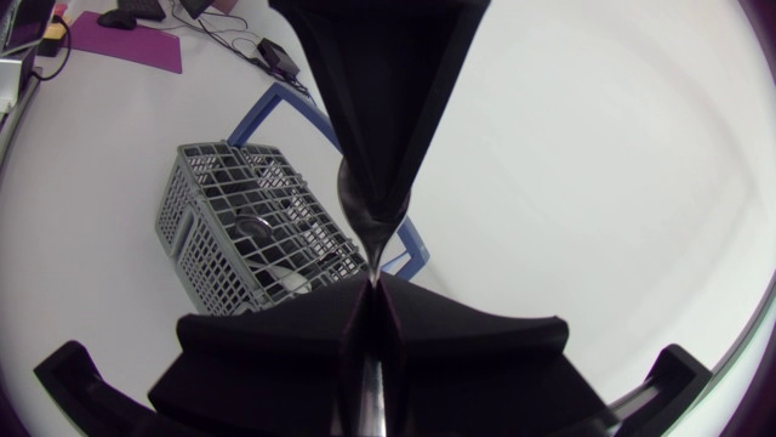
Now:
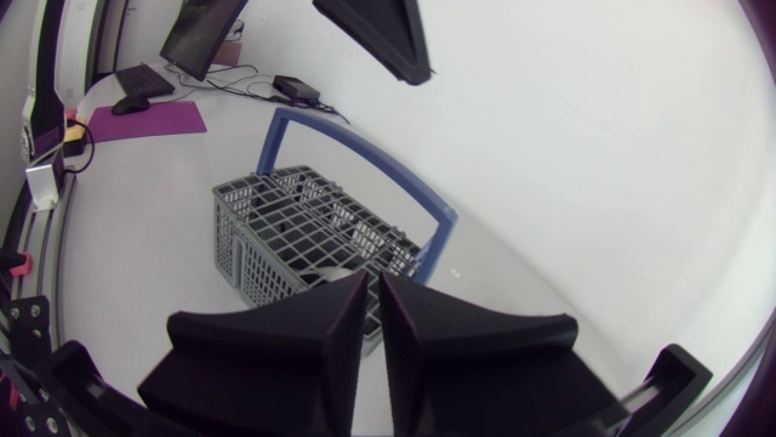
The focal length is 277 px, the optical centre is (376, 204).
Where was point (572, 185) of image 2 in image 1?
[516, 238]
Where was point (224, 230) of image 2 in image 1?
[178, 195]
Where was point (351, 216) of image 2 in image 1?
[310, 217]
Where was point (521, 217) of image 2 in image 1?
[458, 253]
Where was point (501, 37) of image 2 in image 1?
[496, 81]
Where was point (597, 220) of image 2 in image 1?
[529, 276]
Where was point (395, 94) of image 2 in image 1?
hidden
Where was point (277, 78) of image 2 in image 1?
[264, 41]
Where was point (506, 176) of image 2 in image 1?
[454, 211]
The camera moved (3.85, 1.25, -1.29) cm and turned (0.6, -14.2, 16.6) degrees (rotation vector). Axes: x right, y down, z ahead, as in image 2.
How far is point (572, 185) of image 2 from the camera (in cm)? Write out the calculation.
Same point in image 1: (516, 238)
Lens distortion: too large to triangulate
Estimated depth ≈ 55.8 cm
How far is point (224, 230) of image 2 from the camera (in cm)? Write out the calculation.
Same point in image 1: (178, 195)
Lens distortion: too large to triangulate
Estimated depth ≈ 26.1 cm
